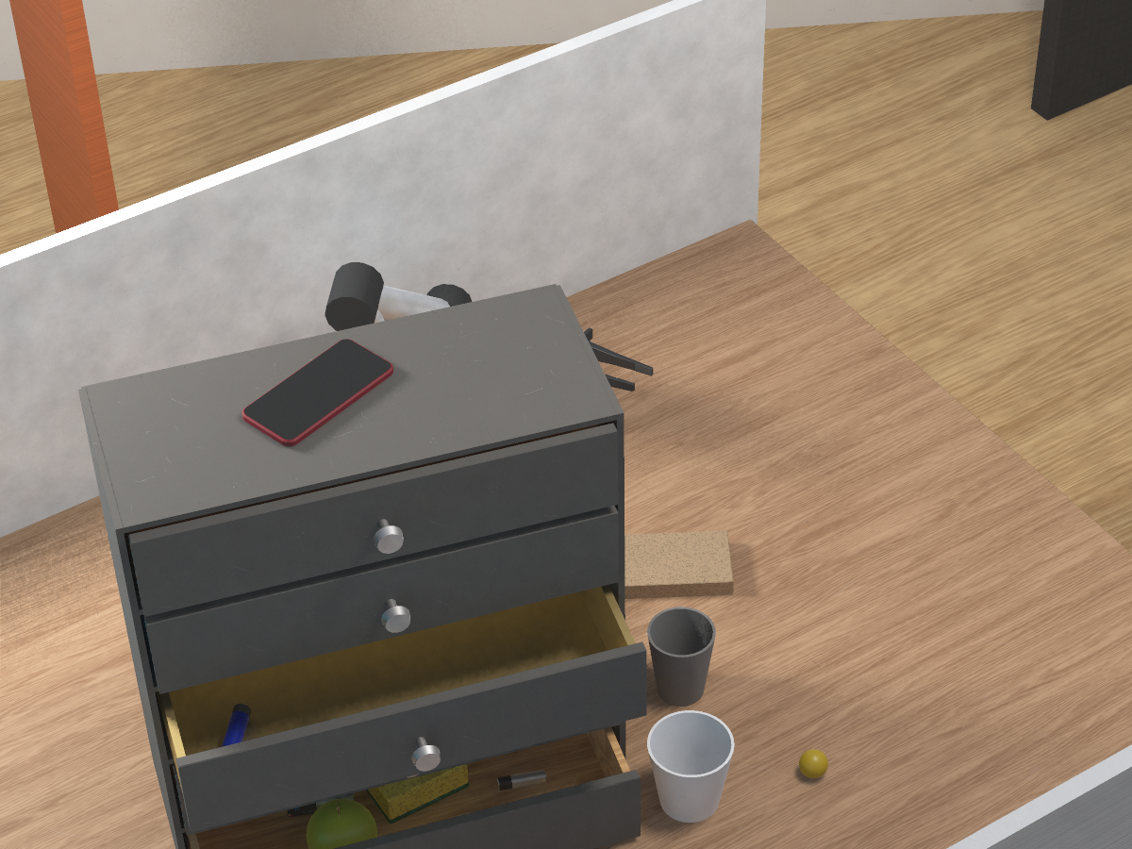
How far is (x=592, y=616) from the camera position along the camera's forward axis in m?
2.571

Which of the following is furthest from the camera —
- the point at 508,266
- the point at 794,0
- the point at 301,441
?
the point at 794,0

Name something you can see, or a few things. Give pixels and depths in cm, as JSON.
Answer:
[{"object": "ball", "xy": [813, 763], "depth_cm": 267.7}, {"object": "cup", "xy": [681, 654], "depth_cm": 279.4}]

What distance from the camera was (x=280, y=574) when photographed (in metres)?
2.317

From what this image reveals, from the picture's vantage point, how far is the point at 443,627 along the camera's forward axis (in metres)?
2.568

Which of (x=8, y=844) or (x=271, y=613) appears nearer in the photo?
(x=271, y=613)

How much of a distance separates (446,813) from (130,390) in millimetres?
598

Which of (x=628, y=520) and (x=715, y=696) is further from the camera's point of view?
(x=628, y=520)

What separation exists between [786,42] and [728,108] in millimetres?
2063

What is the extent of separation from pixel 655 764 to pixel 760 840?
14.3 centimetres

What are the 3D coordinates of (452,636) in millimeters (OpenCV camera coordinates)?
(-115, 214, 2559)

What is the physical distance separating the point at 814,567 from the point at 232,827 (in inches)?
29.08

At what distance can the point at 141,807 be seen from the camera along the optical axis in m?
2.686

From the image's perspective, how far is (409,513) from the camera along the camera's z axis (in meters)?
2.317

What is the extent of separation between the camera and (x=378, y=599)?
2378 millimetres

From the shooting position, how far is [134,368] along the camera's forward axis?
2.952m

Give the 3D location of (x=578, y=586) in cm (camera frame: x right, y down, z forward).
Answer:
(1.2, 15.6, 245.1)

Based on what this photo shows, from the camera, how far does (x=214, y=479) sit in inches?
89.75
